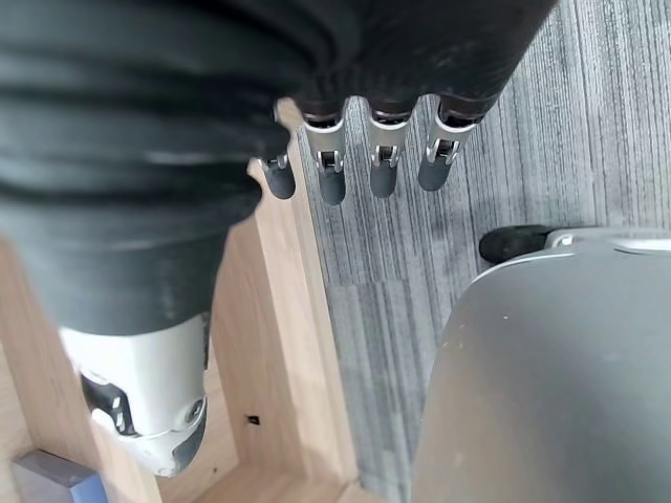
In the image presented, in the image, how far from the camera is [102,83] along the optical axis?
1.47 inches

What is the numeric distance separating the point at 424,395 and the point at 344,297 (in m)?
0.261

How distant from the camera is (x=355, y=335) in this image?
746 mm

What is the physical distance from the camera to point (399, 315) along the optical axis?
27.01 inches

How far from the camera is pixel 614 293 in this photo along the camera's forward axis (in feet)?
0.484

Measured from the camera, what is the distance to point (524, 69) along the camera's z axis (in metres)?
0.519

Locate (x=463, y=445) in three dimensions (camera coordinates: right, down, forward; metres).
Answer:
(0.051, 0.064, 0.118)

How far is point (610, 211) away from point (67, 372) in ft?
2.638

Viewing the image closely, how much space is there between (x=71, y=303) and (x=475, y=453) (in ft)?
0.404

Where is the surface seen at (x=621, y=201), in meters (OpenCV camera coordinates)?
(0.445, -0.095, 0.487)

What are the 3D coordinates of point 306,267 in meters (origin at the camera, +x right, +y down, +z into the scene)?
(-0.028, 0.003, 0.723)

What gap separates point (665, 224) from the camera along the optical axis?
1.536 feet

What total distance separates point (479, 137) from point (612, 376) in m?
0.550

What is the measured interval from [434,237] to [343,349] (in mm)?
328

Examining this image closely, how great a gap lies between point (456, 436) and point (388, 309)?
22.85 inches

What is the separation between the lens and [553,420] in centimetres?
10.1

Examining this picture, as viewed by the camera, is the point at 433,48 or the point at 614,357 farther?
the point at 614,357

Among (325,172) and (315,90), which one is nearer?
(315,90)

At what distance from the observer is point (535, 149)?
0.527 m

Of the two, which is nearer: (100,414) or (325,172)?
(100,414)

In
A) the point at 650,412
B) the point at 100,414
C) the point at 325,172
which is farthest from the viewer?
the point at 325,172

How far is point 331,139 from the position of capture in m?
0.125

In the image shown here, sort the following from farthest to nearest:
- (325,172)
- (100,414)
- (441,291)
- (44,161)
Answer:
(441,291)
(325,172)
(100,414)
(44,161)
